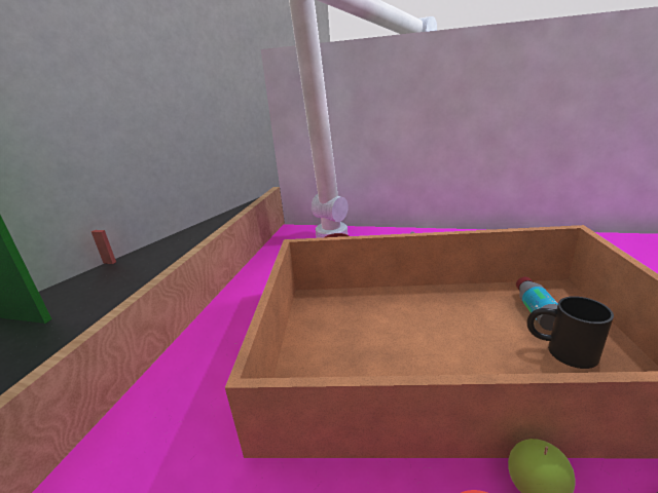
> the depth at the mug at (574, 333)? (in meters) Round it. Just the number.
0.53
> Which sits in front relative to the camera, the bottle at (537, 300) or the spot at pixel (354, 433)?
spot at pixel (354, 433)
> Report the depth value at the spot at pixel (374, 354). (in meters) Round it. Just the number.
0.60
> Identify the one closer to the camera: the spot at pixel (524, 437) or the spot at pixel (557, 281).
spot at pixel (524, 437)
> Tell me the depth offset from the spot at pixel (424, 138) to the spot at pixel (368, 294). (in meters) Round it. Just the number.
-0.23
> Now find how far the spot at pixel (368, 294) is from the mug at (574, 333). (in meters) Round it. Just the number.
0.36
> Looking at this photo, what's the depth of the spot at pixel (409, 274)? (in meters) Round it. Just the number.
0.77
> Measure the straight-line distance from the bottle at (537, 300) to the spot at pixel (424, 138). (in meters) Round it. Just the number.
0.54
